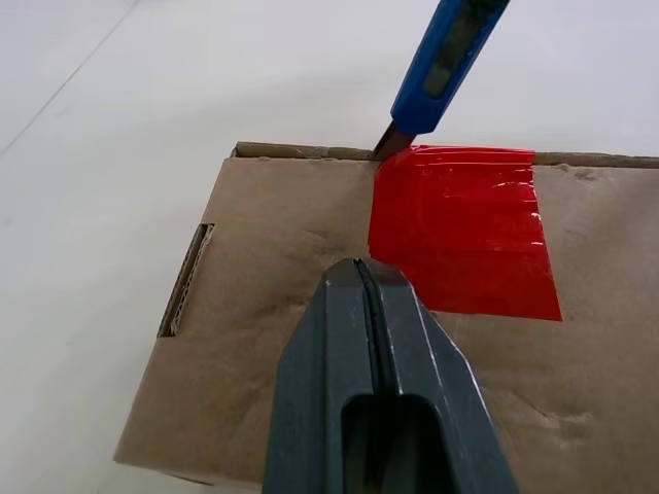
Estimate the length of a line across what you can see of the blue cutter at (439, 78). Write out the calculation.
Physical size ≈ 1.4 cm
Opposite edges: (411, 62), (458, 89)
Size in the image = √((458 - 411)² + (89 - 62)²) = 54 px
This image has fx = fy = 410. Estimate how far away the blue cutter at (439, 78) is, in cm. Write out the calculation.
Distance from the camera = focal length × physical size / size in the image = 410 × 1.4 / 54 = 10.6 cm
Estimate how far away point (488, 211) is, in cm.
11.7
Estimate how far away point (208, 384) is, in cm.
9.1
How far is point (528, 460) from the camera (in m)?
0.08
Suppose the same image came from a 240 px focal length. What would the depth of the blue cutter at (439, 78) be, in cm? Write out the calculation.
Distance from the camera = focal length × physical size / size in the image = 240 × 1.4 / 54 = 6.2 cm
